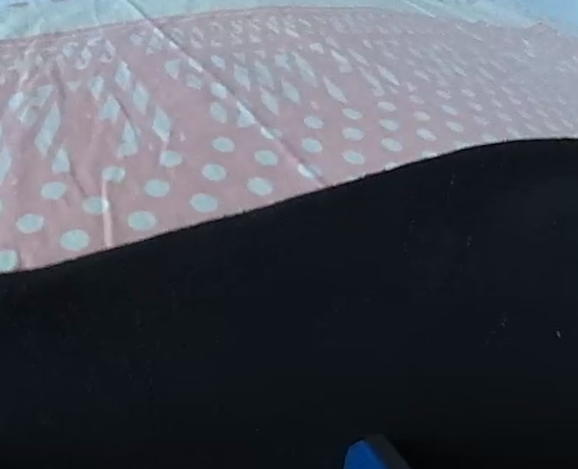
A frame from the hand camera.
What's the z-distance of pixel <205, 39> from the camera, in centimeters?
31 cm
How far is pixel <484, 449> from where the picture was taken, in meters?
0.13 m
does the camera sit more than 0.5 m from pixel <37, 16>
No
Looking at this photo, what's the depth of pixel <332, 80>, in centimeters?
29 cm
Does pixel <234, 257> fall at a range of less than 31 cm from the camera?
Yes
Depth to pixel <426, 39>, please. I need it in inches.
15 in
